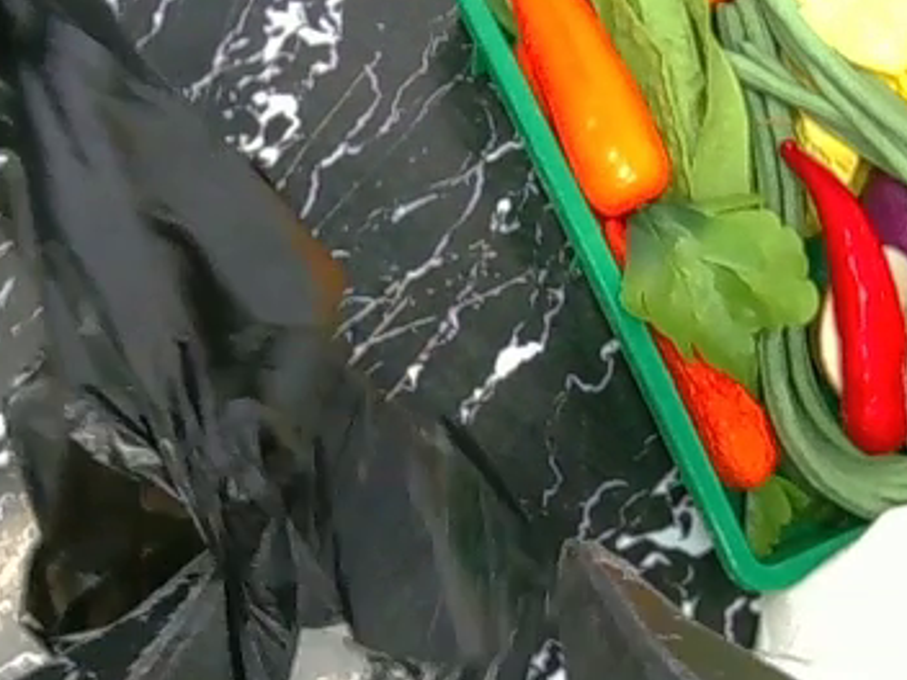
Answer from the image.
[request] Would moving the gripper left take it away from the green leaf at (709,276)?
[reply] yes
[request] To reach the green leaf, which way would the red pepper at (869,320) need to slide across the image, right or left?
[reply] left
